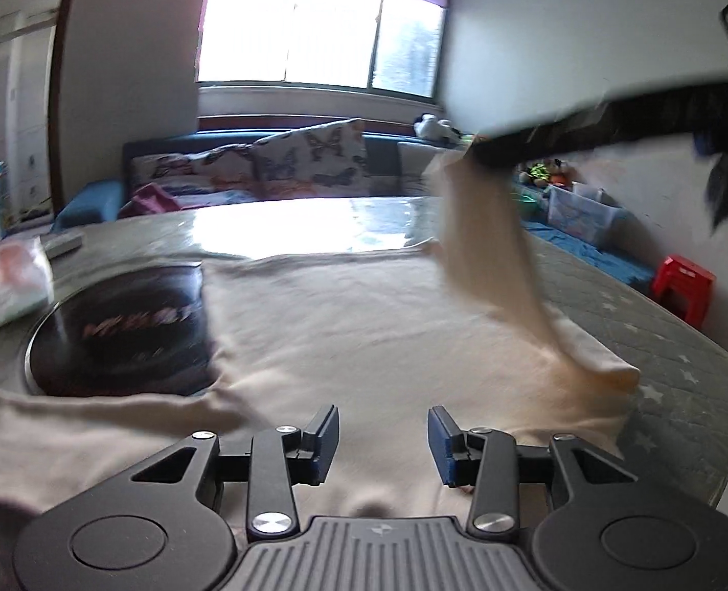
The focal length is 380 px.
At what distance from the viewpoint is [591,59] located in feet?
5.70

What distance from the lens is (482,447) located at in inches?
3.94

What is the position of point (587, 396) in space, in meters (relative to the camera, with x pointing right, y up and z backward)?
(0.162, -0.072, -0.235)

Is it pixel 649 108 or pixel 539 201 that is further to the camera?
pixel 539 201

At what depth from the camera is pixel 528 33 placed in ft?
6.80

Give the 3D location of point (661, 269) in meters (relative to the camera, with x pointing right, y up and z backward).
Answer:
(1.449, 0.159, -1.438)

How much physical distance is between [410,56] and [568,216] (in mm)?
1997

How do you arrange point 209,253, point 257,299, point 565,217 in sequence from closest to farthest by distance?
point 257,299 < point 209,253 < point 565,217

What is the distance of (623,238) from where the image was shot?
1.86m

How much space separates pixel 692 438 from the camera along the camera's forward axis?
0.647ft

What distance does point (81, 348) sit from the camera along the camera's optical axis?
23.9cm

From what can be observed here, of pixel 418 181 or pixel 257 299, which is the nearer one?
pixel 257 299

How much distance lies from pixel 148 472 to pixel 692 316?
2044 millimetres

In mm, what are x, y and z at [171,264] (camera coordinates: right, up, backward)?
(-214, 37, -383)

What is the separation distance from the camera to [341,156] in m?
1.96

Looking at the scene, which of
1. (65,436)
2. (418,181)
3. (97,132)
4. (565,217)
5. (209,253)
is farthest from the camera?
(418,181)

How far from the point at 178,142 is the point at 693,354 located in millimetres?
2037

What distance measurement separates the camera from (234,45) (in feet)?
7.14

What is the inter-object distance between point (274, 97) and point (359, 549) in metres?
2.83

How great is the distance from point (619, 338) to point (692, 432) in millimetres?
143

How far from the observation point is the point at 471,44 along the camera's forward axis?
2562 mm

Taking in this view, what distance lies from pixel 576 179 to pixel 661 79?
36.28 inches

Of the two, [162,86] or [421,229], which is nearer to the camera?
[421,229]
